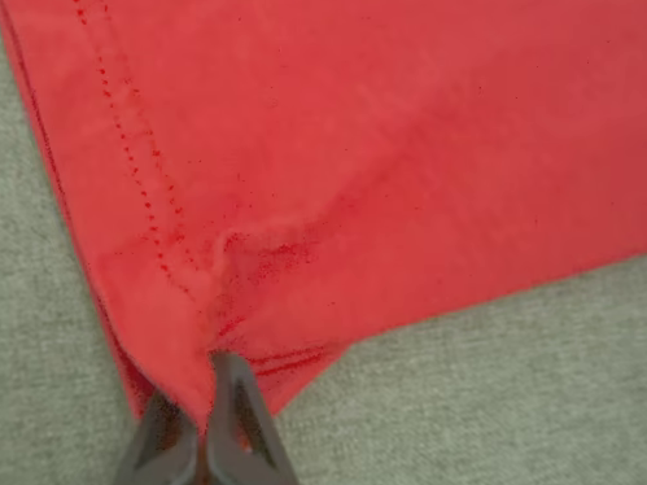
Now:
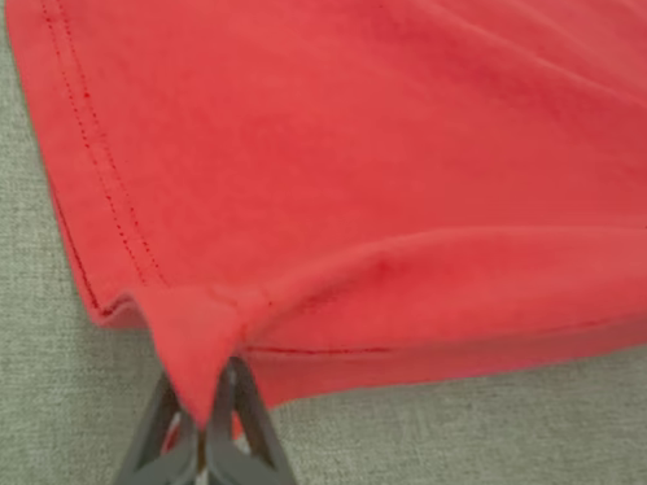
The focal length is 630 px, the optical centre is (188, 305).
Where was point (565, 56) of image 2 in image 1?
out of view
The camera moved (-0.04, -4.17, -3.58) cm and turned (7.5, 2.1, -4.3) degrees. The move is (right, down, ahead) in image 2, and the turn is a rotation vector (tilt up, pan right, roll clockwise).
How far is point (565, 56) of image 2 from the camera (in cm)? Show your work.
Same point in image 1: out of view, so can't triangulate
Depth: about 22.3 cm
